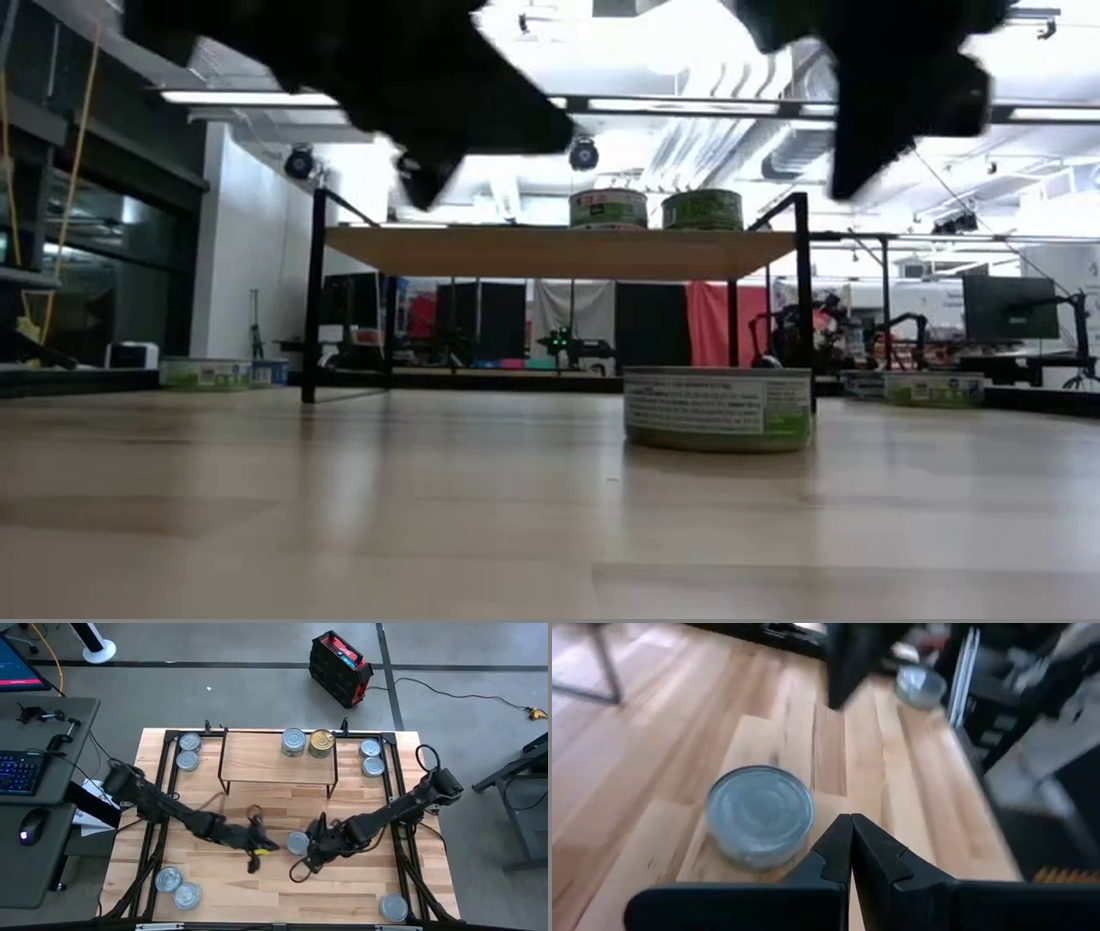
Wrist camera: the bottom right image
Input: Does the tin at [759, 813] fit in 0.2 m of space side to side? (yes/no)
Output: Yes.
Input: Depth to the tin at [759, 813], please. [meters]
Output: The tin at [759, 813] sits about 0.220 m away.
